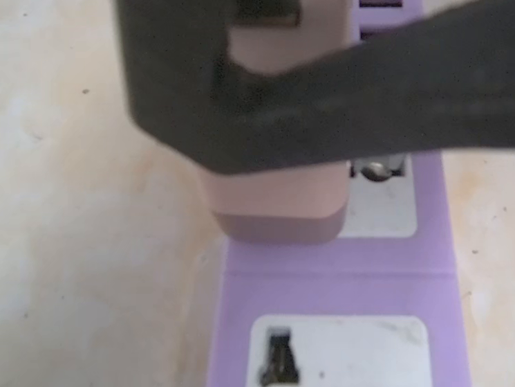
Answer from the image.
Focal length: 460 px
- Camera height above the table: 4.6 inches
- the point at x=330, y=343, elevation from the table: 1.3 inches
